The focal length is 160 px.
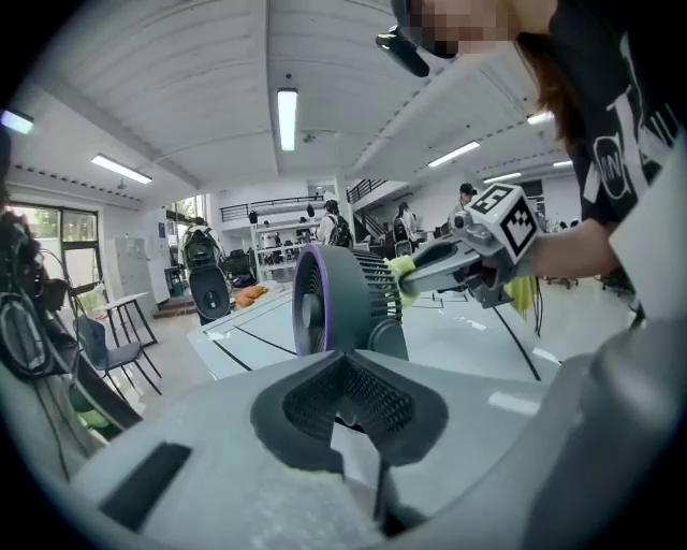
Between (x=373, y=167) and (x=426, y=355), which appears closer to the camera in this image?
(x=426, y=355)

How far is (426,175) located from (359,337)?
212.54 inches

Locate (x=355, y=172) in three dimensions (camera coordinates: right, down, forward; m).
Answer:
(0.301, -2.513, 3.785)

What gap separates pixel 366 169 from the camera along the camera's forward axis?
381.1cm

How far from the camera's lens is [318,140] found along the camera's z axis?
2468 mm

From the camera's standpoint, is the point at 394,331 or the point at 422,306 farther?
the point at 422,306

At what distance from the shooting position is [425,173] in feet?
12.746

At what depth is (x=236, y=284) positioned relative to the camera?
2911 millimetres

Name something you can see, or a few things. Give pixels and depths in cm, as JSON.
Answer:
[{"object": "cloth", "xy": [400, 268], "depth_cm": 20.9}, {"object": "fan", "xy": [334, 300], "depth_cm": 11.3}]

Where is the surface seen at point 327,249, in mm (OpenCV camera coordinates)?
(-14, -19, 144)

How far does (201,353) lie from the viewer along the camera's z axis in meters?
0.266

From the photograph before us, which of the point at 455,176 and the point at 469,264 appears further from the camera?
the point at 455,176

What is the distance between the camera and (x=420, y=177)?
4.094m

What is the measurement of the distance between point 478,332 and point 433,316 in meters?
0.109

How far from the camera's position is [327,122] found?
6.635ft

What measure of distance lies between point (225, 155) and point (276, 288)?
2626 mm

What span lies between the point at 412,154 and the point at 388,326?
437.2 cm

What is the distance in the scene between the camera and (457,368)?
18.4cm
